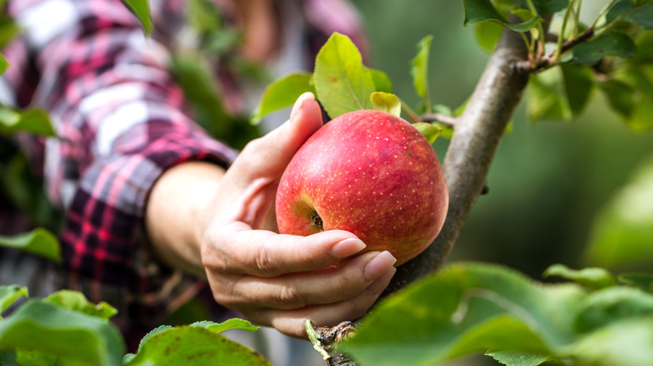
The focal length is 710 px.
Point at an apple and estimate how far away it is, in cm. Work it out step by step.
Position in the image: (366, 185)
Endpoints: (284, 173), (448, 196)
Size in pixels = √((448 − 284)² + (196 − 173)²) = 166 px
True size ≈ 7.8 cm
Distance from the camera = focal length × true size ÷ size in pixels = 710 × 7.8 ÷ 166 = 33.4 cm
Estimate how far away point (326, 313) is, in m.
0.36
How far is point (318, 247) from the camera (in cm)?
32.8
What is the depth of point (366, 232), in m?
0.33
